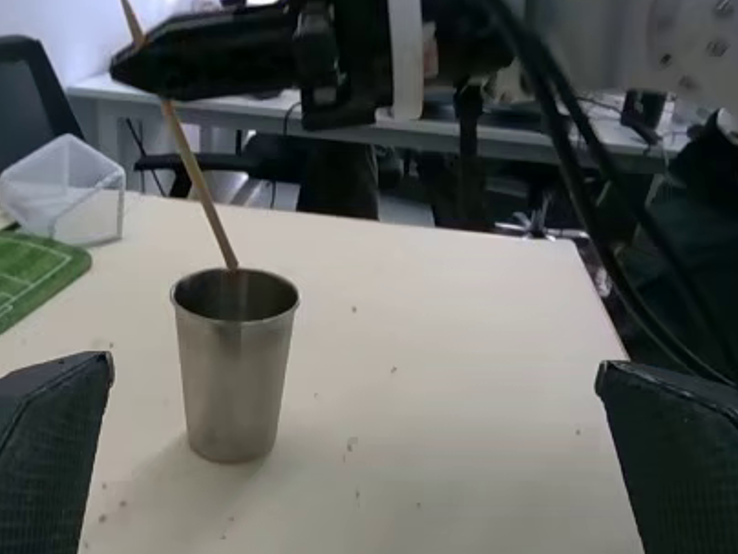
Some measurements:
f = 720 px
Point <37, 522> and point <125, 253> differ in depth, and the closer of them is point <37, 522>.
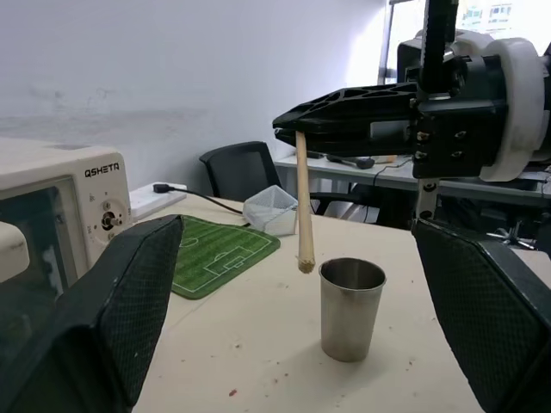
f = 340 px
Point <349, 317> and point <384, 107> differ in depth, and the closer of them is point <384, 107>.
